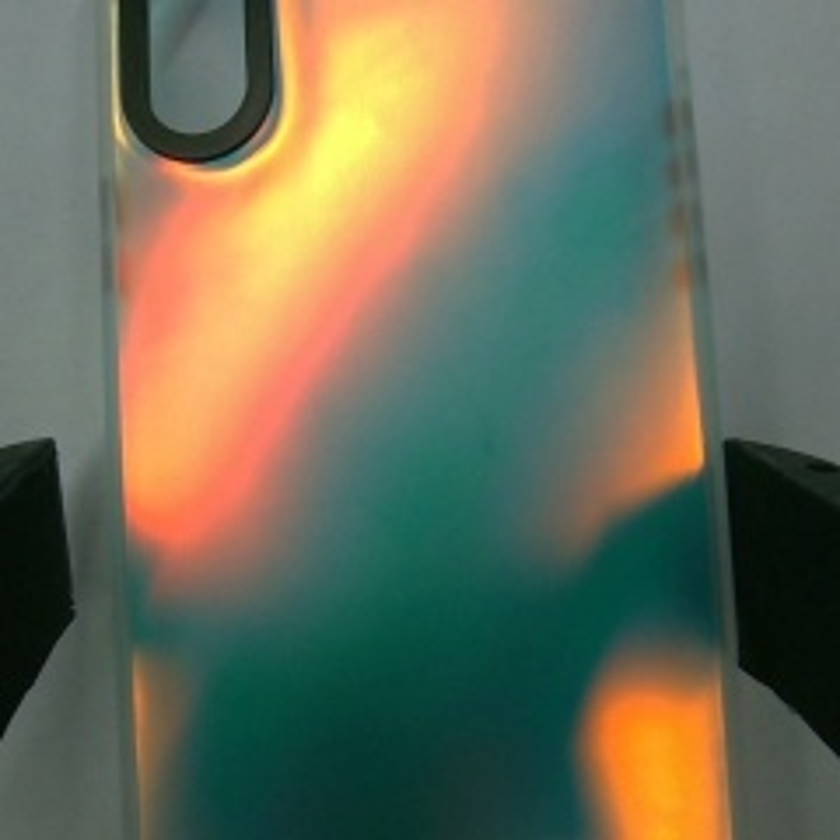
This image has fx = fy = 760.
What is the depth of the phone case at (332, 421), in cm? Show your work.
Physical size ≈ 6.8 cm
Opposite edges: (113, 428), (701, 411)
Size in the image = √((701 − 113)² + (428 − 411)²) = 588 px
Depth = focal length × physical size / size in the image = 760 × 6.8 / 588 = 8.8 cm
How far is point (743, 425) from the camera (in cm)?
10.1
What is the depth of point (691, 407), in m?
0.09
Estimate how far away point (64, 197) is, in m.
0.11
